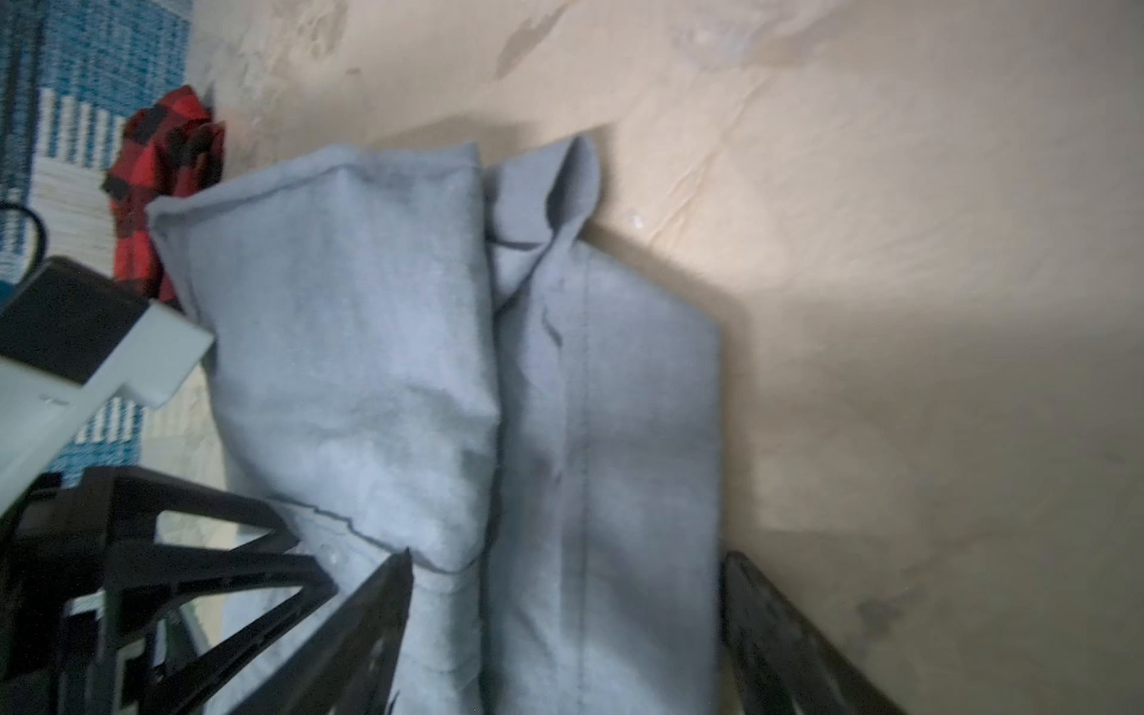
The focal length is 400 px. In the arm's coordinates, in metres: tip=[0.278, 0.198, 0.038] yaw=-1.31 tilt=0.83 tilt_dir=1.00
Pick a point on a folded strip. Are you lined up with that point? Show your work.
Folded strip: pixel (618, 403)
Spot straight below the gripper: (586, 566)
Offset right in the picture ≈ 0.009 m
Offset up in the picture ≈ 0.039 m
Picture right, in the arm's axes = (cos(yaw), sin(yaw)) = (cos(-1.31), sin(-1.31)) = (0.258, -0.966)
Picture up, in the arm's axes = (-sin(yaw), cos(yaw)) = (0.966, 0.258)
Move = offset right × picture right + offset up × picture up = 0.009 × (0.258, -0.966) + 0.039 × (0.966, 0.258) = (0.040, 0.001) m
Target = tip + move = (0.278, 0.198) + (0.040, 0.001) = (0.318, 0.199) m
Distance to move = √(0.040² + 0.001²) = 0.040 m
Lined up (within 0.02 m)? 0.040 ≥ 0.02, so no
